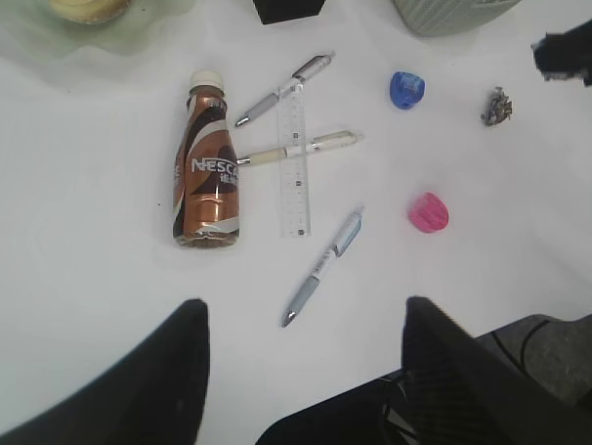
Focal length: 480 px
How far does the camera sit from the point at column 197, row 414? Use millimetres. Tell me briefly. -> Roughly 110 millimetres.
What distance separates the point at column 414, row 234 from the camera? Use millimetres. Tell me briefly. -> Approximately 513 millimetres.
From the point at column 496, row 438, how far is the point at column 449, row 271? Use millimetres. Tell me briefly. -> About 465 millimetres apart.
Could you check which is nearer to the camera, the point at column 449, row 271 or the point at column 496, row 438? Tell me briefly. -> The point at column 496, row 438, it seems.
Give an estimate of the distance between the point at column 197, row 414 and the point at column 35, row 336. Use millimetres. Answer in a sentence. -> It comes to 345 millimetres.
